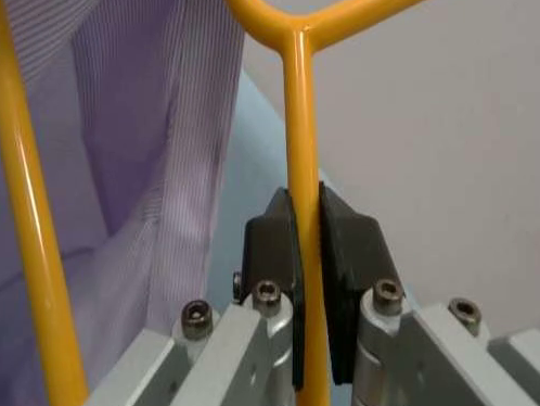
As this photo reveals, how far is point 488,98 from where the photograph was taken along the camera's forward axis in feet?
1.770

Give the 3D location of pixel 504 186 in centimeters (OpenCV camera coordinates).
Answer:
(37.4, -2.0, 55.5)

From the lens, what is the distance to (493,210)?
22.23 inches

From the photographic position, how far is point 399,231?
1.978ft

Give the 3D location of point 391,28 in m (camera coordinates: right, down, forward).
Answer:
(0.191, -0.204, 0.553)

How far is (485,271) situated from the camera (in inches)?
22.95

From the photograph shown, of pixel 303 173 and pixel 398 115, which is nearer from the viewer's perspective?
pixel 303 173

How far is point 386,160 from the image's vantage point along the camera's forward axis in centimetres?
58.8

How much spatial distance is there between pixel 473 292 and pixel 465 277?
0.080 ft

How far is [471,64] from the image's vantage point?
0.537m

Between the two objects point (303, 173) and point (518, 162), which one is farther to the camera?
point (518, 162)

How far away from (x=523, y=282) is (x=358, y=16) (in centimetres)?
60.7

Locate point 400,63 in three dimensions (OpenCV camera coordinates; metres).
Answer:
(0.207, -0.165, 0.558)

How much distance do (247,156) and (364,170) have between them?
0.210 metres

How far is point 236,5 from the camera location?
0.438 feet

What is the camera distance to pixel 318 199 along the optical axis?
0.121 m

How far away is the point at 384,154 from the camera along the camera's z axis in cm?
58.7

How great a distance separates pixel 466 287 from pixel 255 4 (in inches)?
23.57

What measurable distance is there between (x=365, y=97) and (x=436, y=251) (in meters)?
0.230

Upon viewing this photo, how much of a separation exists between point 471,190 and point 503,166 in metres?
0.053
